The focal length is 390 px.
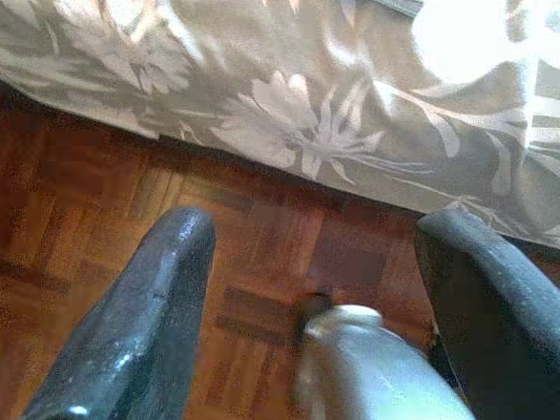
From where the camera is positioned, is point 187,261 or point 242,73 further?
point 242,73

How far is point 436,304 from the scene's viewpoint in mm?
92

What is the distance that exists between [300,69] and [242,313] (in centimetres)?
49.8

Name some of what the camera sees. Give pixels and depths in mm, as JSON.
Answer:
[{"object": "parquet floor", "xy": [85, 217], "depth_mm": 707}]

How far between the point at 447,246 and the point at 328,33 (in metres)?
0.225

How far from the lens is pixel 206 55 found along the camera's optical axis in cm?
29.6

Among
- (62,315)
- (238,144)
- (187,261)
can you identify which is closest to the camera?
(187,261)

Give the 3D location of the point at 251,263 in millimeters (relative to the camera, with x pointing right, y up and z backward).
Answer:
(-51, -96, -684)

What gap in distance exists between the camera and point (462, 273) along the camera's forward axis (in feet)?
0.255

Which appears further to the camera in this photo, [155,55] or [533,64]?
[155,55]

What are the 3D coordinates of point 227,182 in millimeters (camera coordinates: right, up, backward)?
(-94, 49, -689)

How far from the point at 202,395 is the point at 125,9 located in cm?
62.2

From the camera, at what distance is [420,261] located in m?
0.102

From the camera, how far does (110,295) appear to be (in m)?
0.064

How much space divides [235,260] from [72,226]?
0.310m

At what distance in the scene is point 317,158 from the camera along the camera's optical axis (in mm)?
404

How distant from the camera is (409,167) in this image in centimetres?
36.2

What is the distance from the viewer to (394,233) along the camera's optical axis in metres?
0.670
